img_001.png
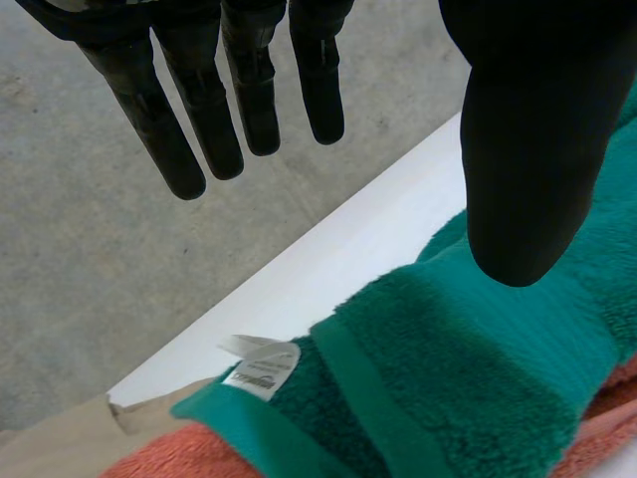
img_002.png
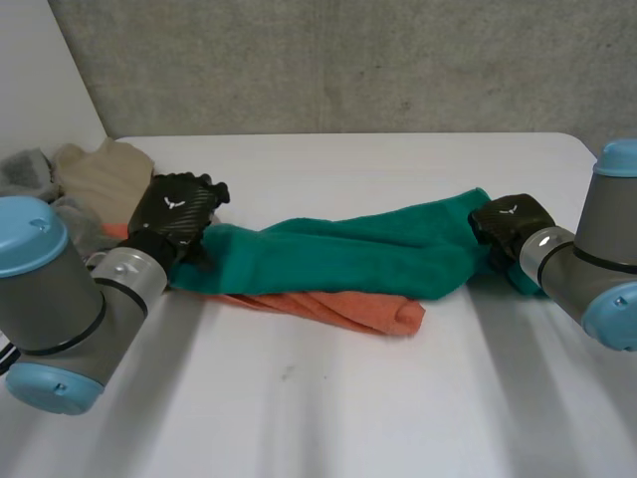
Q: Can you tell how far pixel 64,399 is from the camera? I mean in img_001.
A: Maybe 57.1 centimetres.
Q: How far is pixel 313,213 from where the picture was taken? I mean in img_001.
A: 69.5 centimetres or so.
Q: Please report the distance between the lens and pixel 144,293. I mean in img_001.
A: Roughly 60.1 centimetres.
